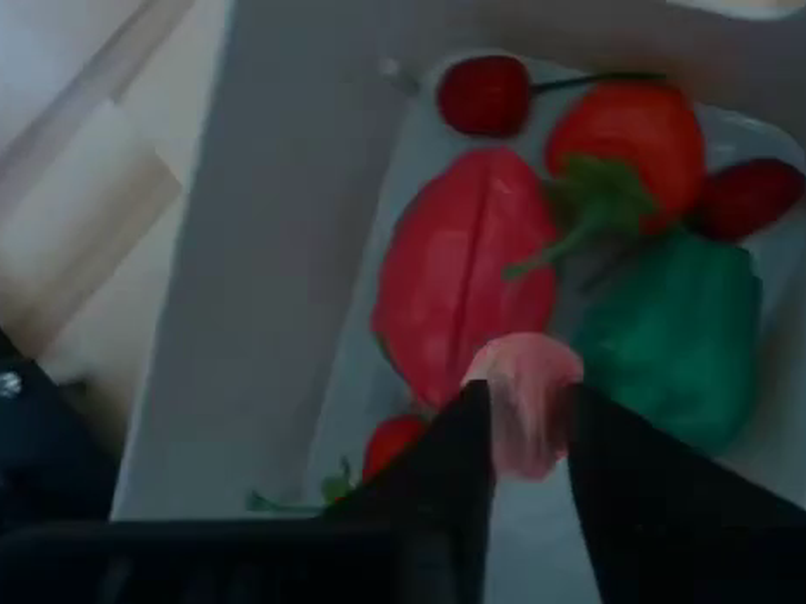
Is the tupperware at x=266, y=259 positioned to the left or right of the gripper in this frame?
left
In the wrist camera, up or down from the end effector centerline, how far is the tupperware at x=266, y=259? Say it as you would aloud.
twenty-two millimetres up
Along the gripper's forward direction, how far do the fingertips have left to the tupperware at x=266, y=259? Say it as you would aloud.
thirty-five millimetres
